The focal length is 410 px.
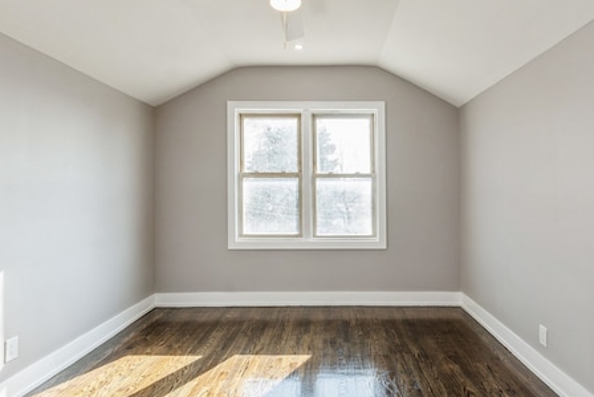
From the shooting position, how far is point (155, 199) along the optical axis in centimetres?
462

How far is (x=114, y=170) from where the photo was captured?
12.7 ft

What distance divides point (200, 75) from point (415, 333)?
328 centimetres

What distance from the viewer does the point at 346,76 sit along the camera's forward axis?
442 centimetres

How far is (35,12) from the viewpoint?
2.51 m

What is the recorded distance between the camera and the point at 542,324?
266cm

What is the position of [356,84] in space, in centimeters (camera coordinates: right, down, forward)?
(66, -126, 442)

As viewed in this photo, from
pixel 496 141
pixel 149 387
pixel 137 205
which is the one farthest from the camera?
pixel 137 205

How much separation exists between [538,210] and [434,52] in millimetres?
1577

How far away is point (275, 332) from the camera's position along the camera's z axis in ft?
12.2

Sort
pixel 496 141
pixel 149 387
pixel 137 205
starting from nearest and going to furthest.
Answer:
pixel 149 387, pixel 496 141, pixel 137 205

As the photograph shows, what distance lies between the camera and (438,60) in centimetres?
348

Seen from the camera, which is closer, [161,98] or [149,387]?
[149,387]

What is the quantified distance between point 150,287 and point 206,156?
1524mm

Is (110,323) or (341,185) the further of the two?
(341,185)

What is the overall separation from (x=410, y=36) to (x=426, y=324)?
8.53 feet

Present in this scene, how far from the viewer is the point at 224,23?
3.31m

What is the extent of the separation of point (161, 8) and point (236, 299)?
2.94 metres

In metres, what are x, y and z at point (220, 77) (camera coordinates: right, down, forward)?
(-0.83, -1.33, 4.55)

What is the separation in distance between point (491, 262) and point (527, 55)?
70.9 inches

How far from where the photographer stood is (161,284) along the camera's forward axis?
15.2ft

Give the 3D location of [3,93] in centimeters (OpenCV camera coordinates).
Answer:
(-175, -63, 261)

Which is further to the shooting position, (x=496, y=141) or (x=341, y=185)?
(x=341, y=185)
